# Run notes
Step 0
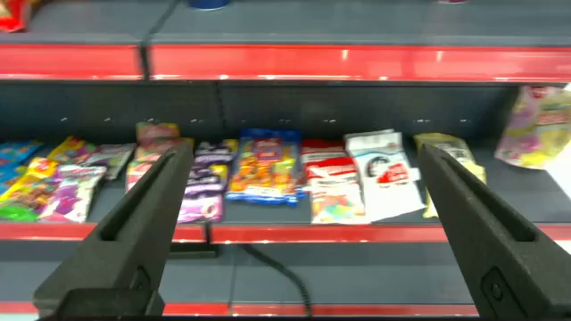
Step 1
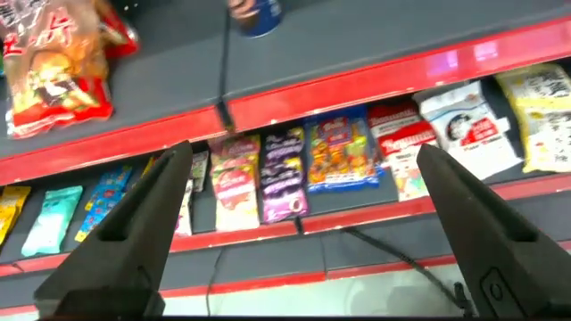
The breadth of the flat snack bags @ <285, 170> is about 11.4 cm.
